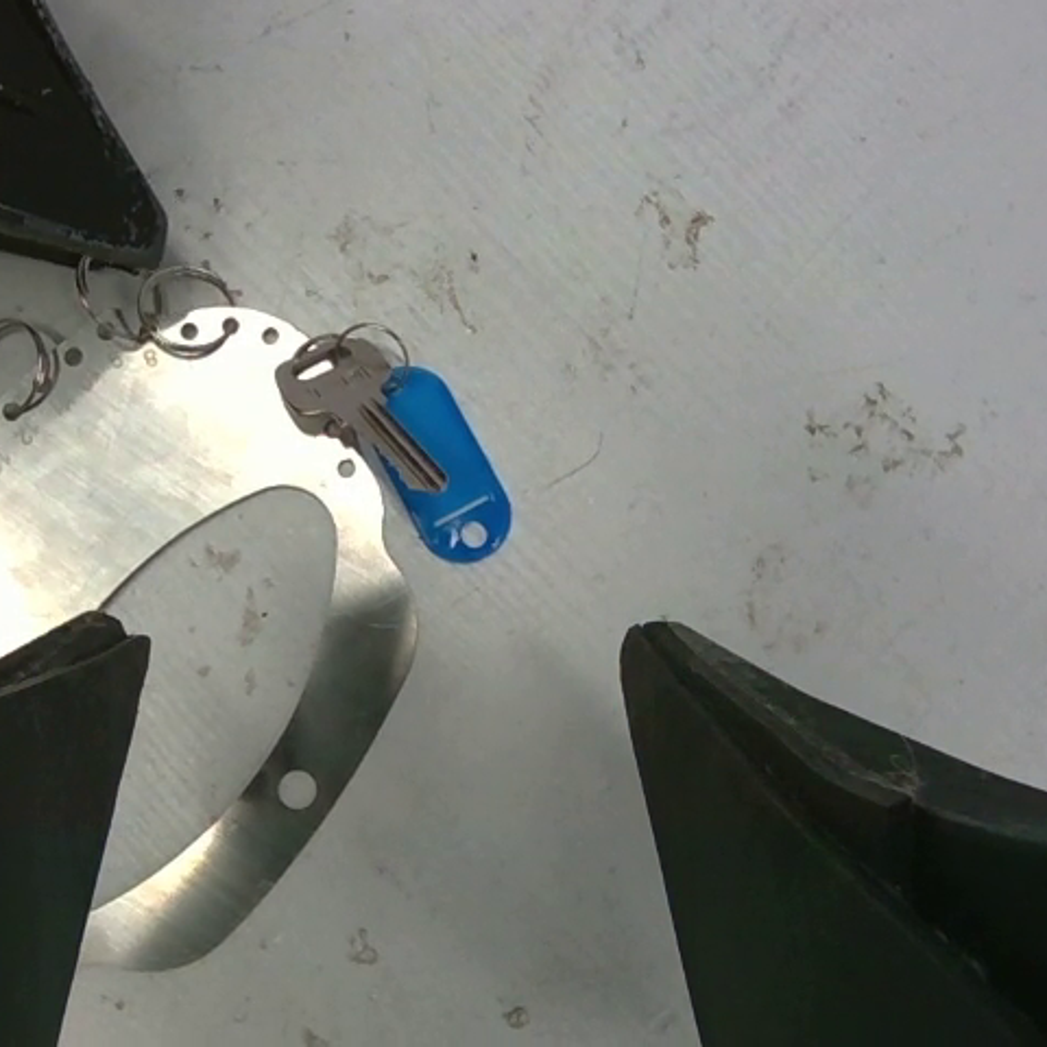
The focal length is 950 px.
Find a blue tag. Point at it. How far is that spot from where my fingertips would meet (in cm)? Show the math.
Where the fingertips would meet: pixel (377, 638), depth ≈ 14.9 cm
Blue tag: pixel (463, 518), depth ≈ 22.0 cm
Ahead = object depth - fingertip depth = 22.0 - 14.9 = 7.1 cm
Right of the fingertips ≈ 1.8 cm
Down from the fingertips ≈ -1.9 cm
Distance = √(ahead² + right² + down²) = √(7.1² + 1.8² + (-1.9)²) = 7.6 cm
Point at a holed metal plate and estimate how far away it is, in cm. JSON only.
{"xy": [162, 437], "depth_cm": 22.4}
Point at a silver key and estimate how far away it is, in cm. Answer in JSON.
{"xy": [337, 398], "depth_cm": 22.3}
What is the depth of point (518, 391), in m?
0.225
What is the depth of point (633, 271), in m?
0.227
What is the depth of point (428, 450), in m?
0.219
